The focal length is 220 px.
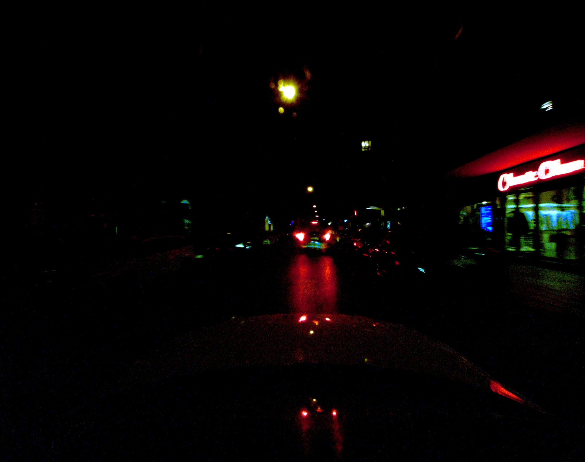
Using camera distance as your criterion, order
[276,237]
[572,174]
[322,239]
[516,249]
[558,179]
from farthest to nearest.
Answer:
[276,237], [322,239], [516,249], [558,179], [572,174]

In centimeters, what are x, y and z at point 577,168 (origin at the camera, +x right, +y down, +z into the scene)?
(763, -163, 573)

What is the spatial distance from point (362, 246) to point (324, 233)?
15.1 ft

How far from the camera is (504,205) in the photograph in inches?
389

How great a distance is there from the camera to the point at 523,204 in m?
9.72

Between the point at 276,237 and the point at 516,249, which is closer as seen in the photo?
the point at 516,249

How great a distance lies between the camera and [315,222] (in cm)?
1358

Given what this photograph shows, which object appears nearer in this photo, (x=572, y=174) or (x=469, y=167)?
(x=572, y=174)

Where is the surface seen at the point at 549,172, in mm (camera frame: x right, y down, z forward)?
(7726, -1707, 6451)

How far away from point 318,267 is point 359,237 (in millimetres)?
2114

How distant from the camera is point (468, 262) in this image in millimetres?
4017

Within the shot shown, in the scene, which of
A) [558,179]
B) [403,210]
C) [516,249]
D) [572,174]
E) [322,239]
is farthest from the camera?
[403,210]

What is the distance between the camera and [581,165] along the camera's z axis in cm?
566

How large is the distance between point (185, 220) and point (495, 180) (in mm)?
17890

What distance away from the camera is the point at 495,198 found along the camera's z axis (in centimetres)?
871

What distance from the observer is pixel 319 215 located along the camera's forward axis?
1327cm

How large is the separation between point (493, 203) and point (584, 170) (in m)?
3.14

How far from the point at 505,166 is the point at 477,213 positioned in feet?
9.10

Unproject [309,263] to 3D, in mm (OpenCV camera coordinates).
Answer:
(735, 1355, 9116)

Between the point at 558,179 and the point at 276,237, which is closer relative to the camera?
the point at 558,179

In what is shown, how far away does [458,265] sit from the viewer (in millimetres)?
3995

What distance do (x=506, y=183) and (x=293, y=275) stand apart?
8.44 meters

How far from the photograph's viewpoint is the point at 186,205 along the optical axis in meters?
14.7
